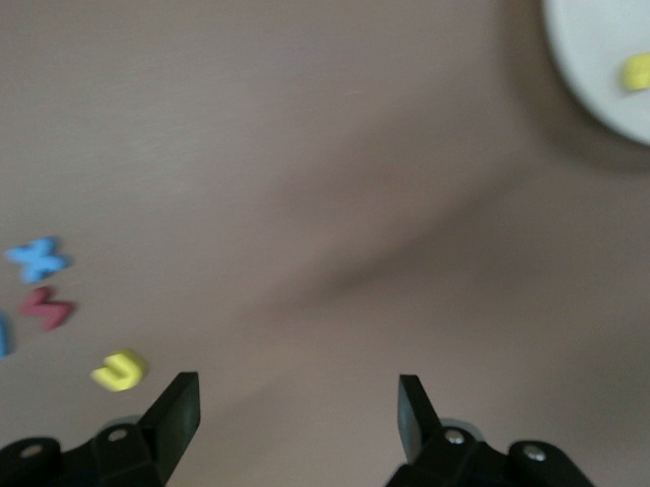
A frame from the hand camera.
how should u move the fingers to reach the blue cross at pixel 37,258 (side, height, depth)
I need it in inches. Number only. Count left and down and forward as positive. [6.7, -1.7, 3.4]
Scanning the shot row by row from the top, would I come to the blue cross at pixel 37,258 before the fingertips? yes
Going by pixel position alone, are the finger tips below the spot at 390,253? yes
